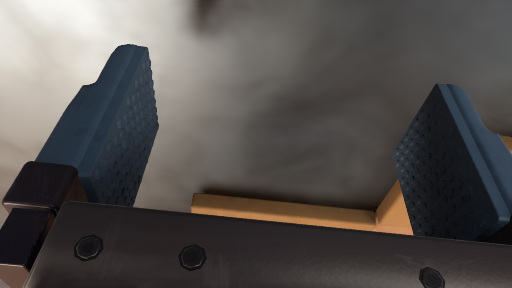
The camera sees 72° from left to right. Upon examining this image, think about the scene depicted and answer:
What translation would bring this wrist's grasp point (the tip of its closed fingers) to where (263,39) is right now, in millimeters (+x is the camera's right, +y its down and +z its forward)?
(-8, -30, 17)

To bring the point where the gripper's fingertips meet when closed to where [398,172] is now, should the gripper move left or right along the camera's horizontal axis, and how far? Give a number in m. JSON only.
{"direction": "right", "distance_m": 0.045}

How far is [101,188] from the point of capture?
0.085 m

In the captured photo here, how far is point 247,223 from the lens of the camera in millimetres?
67

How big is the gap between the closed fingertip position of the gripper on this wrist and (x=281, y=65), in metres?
0.034

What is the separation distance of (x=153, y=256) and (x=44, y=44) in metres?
0.135

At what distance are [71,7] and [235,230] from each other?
12.4cm

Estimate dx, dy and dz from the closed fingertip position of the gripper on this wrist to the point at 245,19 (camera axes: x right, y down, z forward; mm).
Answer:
(-15, -36, 11)

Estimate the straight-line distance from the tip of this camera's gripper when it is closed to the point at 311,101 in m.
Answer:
0.045

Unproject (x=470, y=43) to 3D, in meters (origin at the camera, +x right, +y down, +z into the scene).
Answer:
(0.087, -0.041, 0.144)

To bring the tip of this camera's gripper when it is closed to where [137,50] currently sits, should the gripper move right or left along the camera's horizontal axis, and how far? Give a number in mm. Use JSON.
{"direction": "left", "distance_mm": 48}

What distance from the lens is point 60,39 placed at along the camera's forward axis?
0.500 feet

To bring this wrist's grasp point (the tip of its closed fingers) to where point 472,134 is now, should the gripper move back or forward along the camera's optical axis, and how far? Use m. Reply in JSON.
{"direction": "back", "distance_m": 0.028}

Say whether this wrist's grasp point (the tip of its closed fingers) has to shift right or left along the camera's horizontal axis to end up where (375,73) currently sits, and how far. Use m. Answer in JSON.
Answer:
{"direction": "right", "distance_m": 0.042}

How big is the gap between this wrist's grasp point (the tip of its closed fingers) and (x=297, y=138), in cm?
6.3

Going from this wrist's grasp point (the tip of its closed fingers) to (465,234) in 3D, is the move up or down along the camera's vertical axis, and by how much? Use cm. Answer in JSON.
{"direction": "down", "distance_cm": 3.8}

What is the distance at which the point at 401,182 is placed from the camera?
0.438 feet

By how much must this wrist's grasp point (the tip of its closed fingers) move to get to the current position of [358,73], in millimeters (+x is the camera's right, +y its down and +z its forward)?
(35, -18, 28)

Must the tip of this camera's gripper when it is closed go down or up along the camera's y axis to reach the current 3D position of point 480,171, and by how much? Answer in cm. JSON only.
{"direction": "down", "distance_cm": 2.1}

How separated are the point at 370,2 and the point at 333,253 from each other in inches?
4.10
